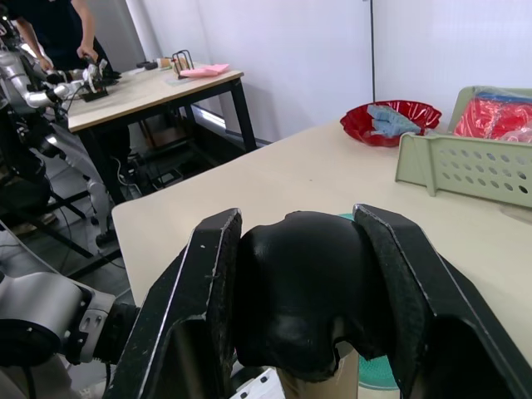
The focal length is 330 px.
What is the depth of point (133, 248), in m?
0.633
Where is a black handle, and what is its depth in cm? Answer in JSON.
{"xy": [303, 287], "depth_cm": 7.0}
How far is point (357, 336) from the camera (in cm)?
6.8
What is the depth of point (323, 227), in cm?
8.3
